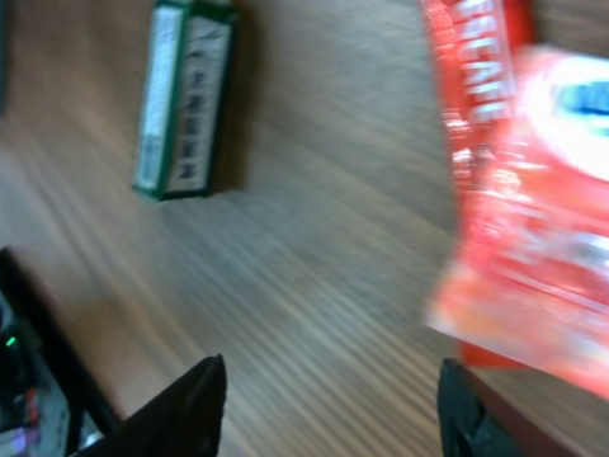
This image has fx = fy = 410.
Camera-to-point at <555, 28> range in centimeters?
About 11.5 centimetres
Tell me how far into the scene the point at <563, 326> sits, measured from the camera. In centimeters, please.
About 9.1 centimetres
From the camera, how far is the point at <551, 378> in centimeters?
About 12.7 centimetres
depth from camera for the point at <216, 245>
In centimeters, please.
About 23.1 centimetres
